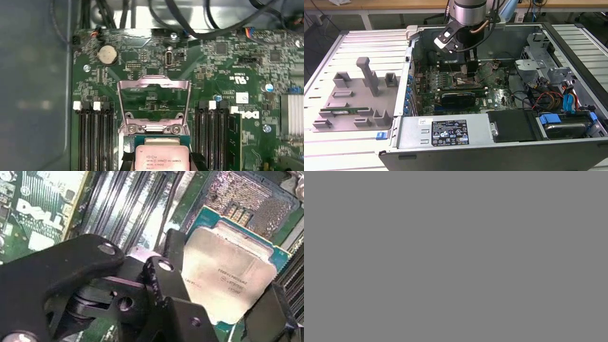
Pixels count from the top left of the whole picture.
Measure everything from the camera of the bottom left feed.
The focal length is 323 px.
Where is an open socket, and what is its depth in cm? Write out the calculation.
Location: (249, 192)
Endpoints: (200, 190), (278, 233)
Span in the image = √((278 - 200)² + (233 - 190)²) = 89 px
True span ≈ 5.2 cm
Distance from the camera = focal length × true span / span in the image = 323 × 5.2 / 89 = 18.9 cm
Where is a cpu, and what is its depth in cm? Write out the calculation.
Location: (230, 269)
Endpoints: (184, 248), (261, 294)
Span in the image = √((261 - 184)² + (294 - 248)²) = 90 px
True span ≈ 4.3 cm
Distance from the camera = focal length × true span / span in the image = 323 × 4.3 / 90 = 15.4 cm
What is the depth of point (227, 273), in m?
0.148
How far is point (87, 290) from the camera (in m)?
0.102
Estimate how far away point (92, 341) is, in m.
0.239
